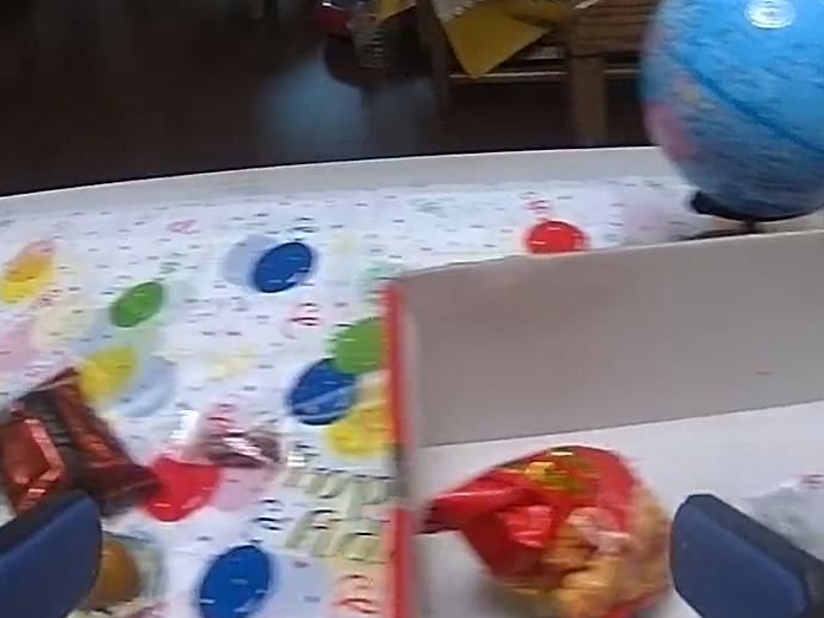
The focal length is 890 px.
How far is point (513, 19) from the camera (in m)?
2.055
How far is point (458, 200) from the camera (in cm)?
61.8
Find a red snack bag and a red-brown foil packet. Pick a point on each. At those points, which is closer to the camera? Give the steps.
Red snack bag: pixel (563, 522), depth: about 31.3 cm
Red-brown foil packet: pixel (44, 442), depth: about 41.8 cm
Comparison: 31.3 < 41.8
Closer to the camera: red snack bag
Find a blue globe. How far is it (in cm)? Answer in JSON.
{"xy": [773, 64], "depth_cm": 36.6}
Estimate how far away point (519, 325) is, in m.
0.401
